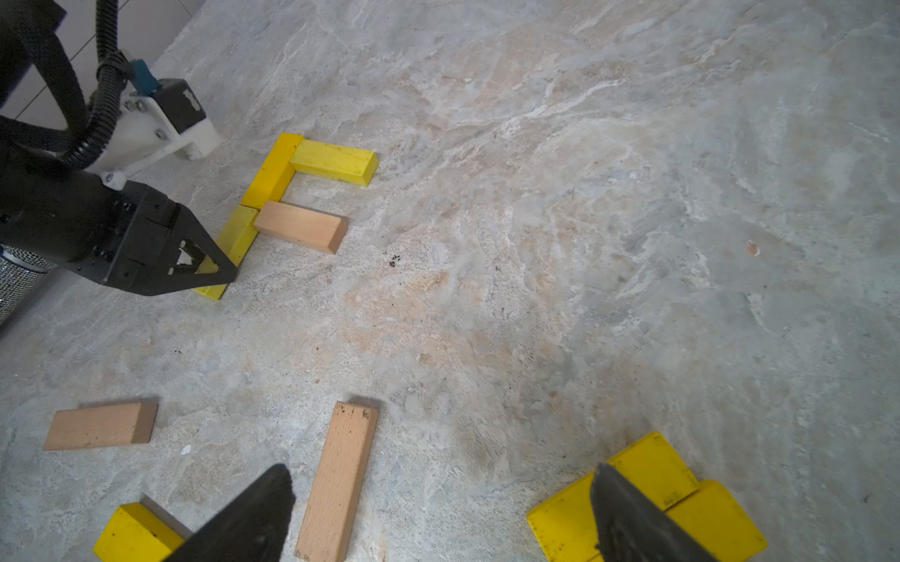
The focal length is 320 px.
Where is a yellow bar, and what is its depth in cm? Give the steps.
Position in the image: (267, 188)
Opposite edges: (255, 208), (299, 135)
Size in the image = sqrt((299 - 255)**2 + (208 - 135)**2) = 85 px
Physical size ~ 8.9 cm
Distance from the camera = focal length * physical size / size in the image = 320 * 8.9 / 85 = 33.5 cm
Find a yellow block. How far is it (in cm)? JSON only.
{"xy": [329, 160], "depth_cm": 31.5}
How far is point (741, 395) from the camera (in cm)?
19.1
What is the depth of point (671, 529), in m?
0.068
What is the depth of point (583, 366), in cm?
21.4
